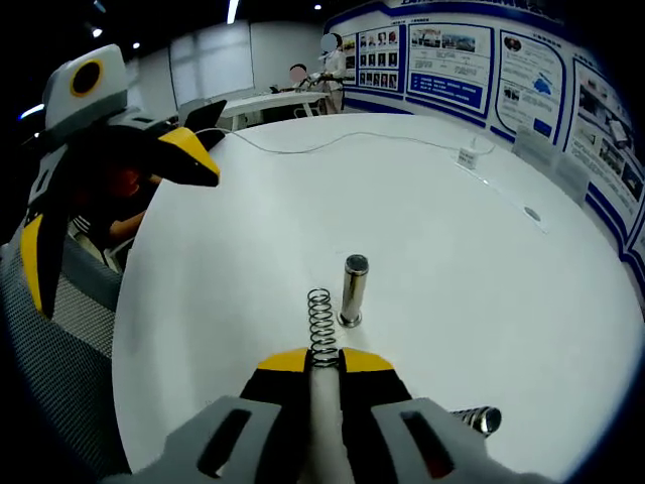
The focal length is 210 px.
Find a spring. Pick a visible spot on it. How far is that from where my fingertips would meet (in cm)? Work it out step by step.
Where the fingertips would meet: pixel (333, 346), depth ≈ 12.5 cm
Spring: pixel (318, 299), depth ≈ 14.8 cm
Ahead = object depth - fingertip depth = 14.8 - 12.5 = 2.3 cm
Right of the fingertips ≈ -1.0 cm
Down from the fingertips ≈ -2.6 cm
Straight-line distance = √(ahead² + right² + down²) = √(2.3² + (-1.0)² + (-2.6)²) = 3.6 cm
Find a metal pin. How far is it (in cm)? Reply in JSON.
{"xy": [357, 266], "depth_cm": 9.5}
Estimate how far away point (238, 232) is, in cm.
20.2
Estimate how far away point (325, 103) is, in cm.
195.3
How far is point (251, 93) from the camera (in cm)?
324.3
